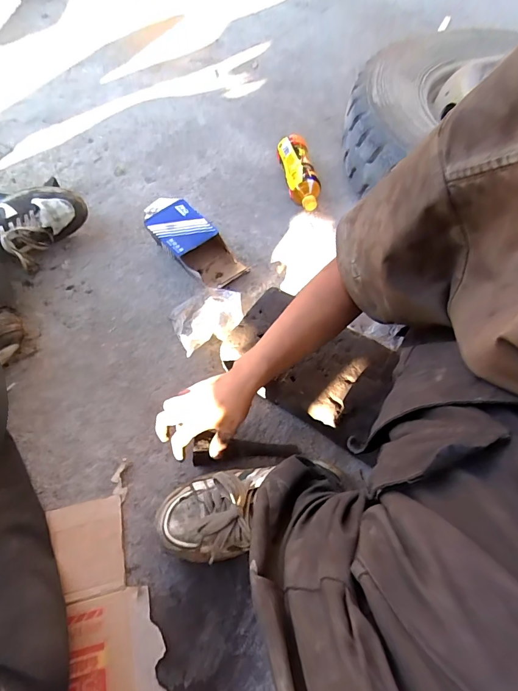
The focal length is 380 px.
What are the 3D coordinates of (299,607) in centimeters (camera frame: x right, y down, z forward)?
(2.3, 14.6, 21.1)

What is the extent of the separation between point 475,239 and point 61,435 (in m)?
0.613

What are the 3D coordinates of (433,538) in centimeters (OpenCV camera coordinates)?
(7.8, 8.7, 17.0)

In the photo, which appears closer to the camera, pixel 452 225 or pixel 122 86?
pixel 452 225

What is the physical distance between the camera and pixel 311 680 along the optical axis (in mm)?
179

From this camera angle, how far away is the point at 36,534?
50.6 cm

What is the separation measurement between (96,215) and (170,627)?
739 mm

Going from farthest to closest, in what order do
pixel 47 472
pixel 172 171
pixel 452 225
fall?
1. pixel 172 171
2. pixel 47 472
3. pixel 452 225

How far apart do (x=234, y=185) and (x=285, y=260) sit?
0.241 m

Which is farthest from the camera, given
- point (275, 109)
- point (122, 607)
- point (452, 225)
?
point (275, 109)

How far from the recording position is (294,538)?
273mm

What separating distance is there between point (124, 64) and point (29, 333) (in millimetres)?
847

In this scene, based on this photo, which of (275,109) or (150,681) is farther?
(275,109)

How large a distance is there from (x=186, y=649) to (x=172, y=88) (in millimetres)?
1231

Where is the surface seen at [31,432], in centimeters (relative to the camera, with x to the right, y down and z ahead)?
(-35.9, 13.7, 59.8)

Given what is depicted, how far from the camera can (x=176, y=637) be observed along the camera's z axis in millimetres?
477

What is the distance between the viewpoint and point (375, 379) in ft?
1.784

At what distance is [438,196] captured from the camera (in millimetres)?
282

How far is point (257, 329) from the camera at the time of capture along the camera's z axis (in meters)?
0.569

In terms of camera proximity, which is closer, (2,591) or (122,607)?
(2,591)

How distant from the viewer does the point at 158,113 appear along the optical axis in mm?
978

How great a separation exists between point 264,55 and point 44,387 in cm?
106.8

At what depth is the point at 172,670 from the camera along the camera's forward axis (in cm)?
45.9
